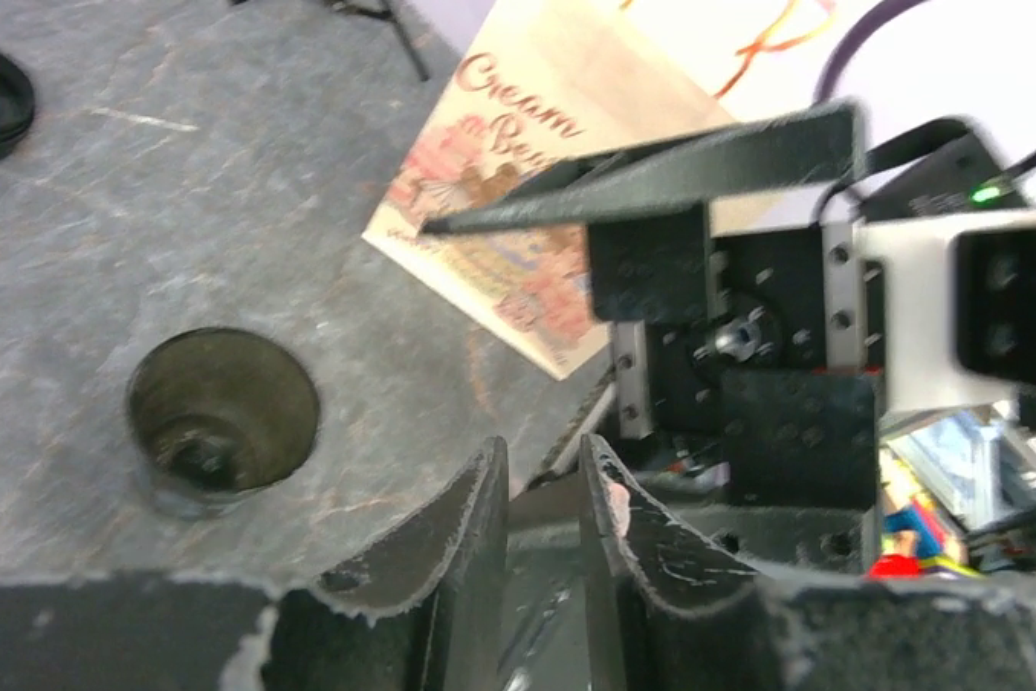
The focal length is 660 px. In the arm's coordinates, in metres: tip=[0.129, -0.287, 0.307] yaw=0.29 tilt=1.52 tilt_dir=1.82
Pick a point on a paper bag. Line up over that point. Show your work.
Paper bag: at (564, 90)
Where the gripper would land: (241, 677)
Error right in the image ≈ 0.065 m
Error up in the image ≈ 0.306 m
Image right, in the arm's axes = (cos(yaw), sin(yaw)) = (cos(0.29), sin(0.29)) = (0.958, 0.286)
Image up, in the arm's axes = (-sin(yaw), cos(yaw)) = (-0.286, 0.958)
Move = error right × image right + error up × image up = 0.065 × (0.958, 0.286) + 0.306 × (-0.286, 0.958) = (-0.025, 0.312) m
New position = tip + move = (0.129, -0.287) + (-0.025, 0.312) = (0.104, 0.025) m
Length of the move = √((-0.025)² + 0.312²) = 0.313 m
Lined up before the move (within 0.02 m)? 0.313 ≥ 0.02, so no
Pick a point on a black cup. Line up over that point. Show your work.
Black cup: at (222, 401)
Where the gripper would land: (241, 677)
Error right in the image ≈ -0.053 m
Error up in the image ≈ 0.138 m
Image right, in the arm's axes = (cos(yaw), sin(yaw)) = (cos(0.29), sin(0.29)) = (0.958, 0.286)
Image up, in the arm's axes = (-sin(yaw), cos(yaw)) = (-0.286, 0.958)
Move = error right × image right + error up × image up = -0.053 × (0.958, 0.286) + 0.138 × (-0.286, 0.958) = (-0.090, 0.117) m
New position = tip + move = (0.129, -0.287) + (-0.090, 0.117) = (0.039, -0.170) m
Length of the move = √((-0.090)² + 0.117²) = 0.148 m
Lined up before the move (within 0.02 m)? 0.148 ≥ 0.02, so no
